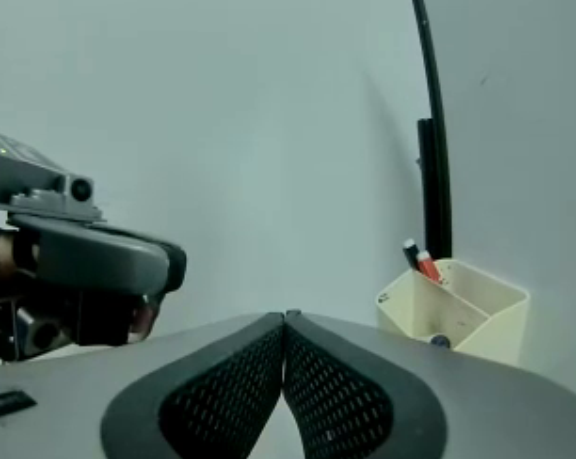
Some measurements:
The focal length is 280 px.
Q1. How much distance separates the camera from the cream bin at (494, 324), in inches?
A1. Around 7.7 inches.

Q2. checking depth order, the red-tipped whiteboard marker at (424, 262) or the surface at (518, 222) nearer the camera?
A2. The surface at (518, 222) is the nearer one.

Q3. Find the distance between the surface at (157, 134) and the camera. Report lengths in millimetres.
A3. The surface at (157, 134) sits about 661 millimetres away.

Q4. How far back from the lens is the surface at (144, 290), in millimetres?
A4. I'd say 132 millimetres.

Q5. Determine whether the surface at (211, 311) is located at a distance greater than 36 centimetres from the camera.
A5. yes

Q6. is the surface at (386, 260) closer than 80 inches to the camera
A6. yes

